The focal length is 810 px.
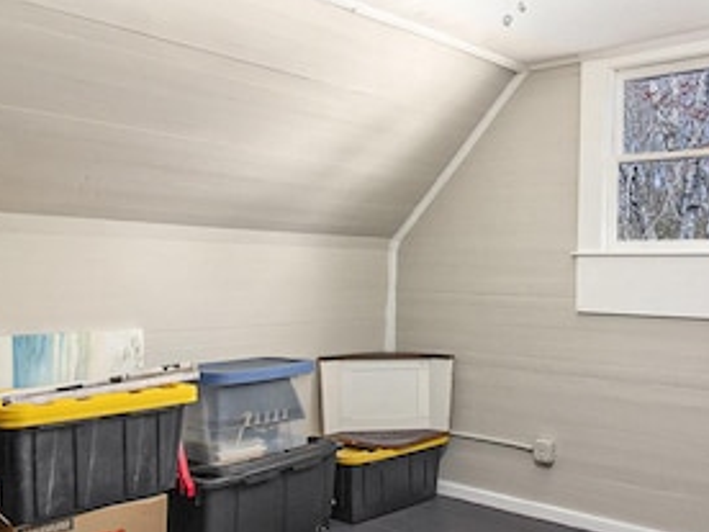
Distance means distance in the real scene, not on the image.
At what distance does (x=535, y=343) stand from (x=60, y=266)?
2.33m

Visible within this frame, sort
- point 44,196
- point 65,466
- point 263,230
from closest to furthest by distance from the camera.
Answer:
point 65,466, point 44,196, point 263,230

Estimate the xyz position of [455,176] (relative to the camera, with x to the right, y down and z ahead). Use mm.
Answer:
(610, -527, 4698)

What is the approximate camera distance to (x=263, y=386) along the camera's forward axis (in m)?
3.91

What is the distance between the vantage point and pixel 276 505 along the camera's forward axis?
3.68 metres

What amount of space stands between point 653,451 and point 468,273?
4.80ft

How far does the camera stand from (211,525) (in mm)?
3426

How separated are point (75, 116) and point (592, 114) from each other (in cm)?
239

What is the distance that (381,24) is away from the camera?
11.8 feet

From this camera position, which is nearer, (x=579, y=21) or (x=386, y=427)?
(x=579, y=21)

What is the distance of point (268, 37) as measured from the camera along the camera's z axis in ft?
11.1

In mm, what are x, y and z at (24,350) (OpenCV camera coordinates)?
(-1334, 353, 3566)

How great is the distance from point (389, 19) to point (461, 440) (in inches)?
93.0

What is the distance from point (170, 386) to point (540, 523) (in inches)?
80.0

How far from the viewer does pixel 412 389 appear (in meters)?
4.58

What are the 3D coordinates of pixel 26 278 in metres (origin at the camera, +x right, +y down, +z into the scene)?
(-1.35, 0.06, 3.64)

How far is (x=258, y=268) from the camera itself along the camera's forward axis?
446 cm

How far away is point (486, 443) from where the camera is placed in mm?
4441

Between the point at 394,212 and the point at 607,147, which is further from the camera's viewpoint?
the point at 394,212

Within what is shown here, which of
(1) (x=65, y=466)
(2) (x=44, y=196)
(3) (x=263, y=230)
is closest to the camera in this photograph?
(1) (x=65, y=466)

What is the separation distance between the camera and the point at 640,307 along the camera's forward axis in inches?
148

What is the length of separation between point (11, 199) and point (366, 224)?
1946mm

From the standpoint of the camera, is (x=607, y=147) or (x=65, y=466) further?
(x=607, y=147)
